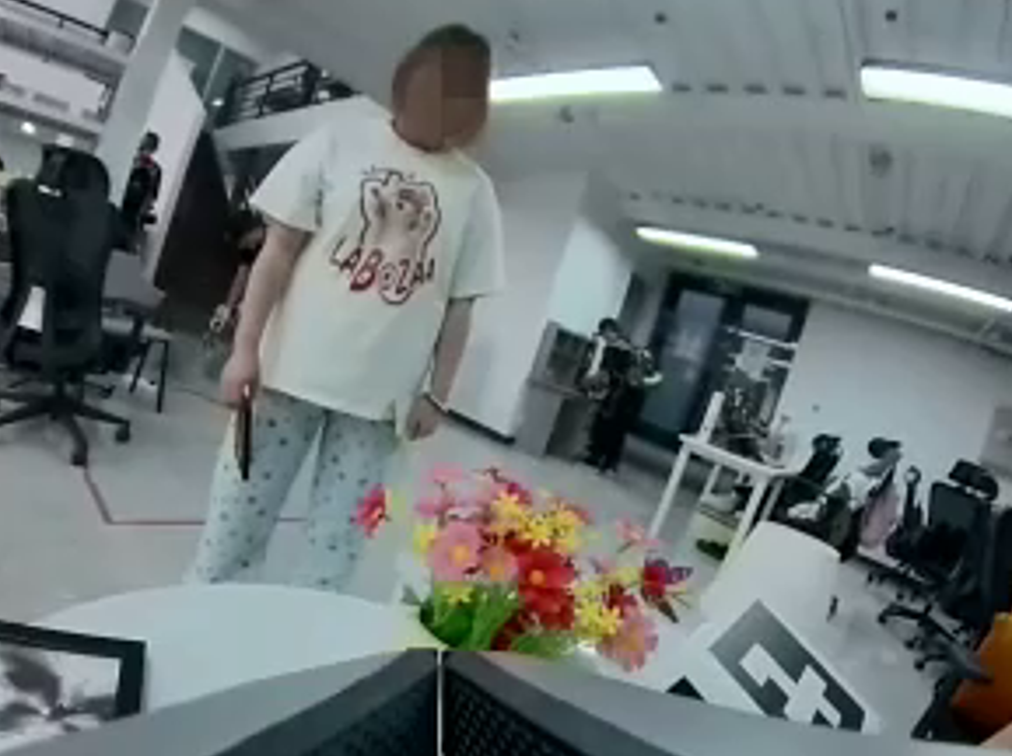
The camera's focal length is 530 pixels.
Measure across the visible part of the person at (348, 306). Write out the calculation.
Actual size: about 48.2 cm
Endpoints: (248, 289), (469, 328)
Apparent size = sqrt((469 - 248)^2 + (328 - 289)^2) = 224 px
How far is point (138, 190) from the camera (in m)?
3.082
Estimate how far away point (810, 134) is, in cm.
266.1
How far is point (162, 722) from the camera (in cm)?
7.0
